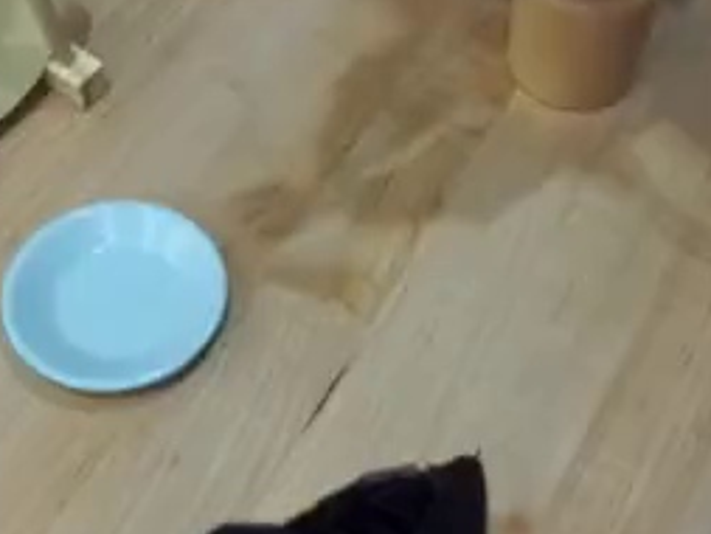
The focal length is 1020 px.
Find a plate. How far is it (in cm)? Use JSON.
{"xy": [119, 276], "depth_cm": 37.7}
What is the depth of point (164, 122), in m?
0.41
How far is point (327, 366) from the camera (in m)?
0.38
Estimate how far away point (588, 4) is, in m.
0.39
